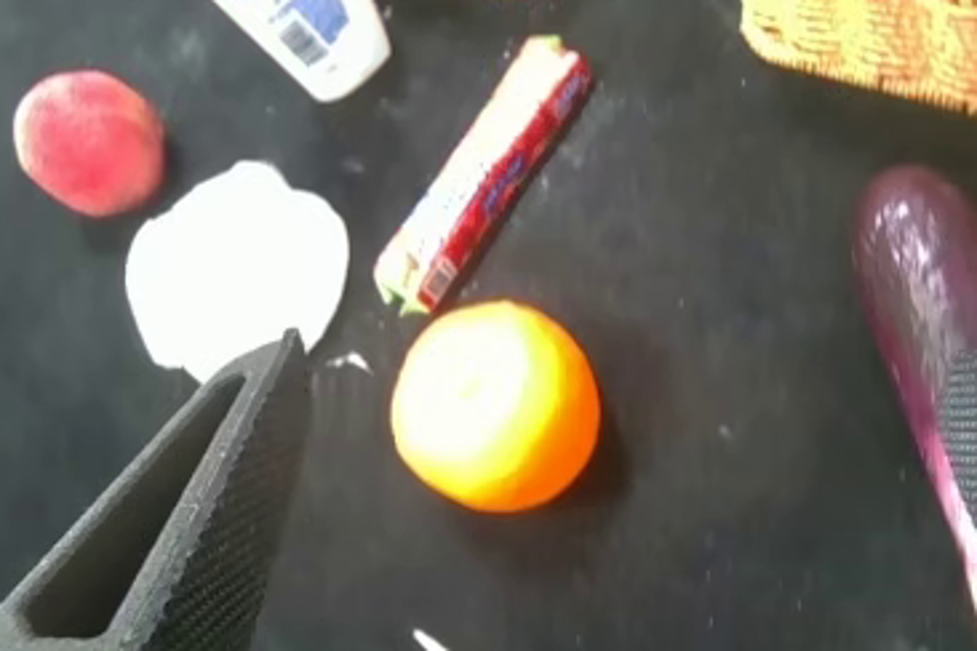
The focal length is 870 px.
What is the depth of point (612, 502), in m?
0.319
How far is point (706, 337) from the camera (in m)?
0.323
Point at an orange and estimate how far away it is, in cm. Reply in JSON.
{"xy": [497, 404], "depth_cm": 29.2}
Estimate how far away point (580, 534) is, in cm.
32.0
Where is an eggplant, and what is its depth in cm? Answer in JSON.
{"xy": [930, 268], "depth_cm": 26.1}
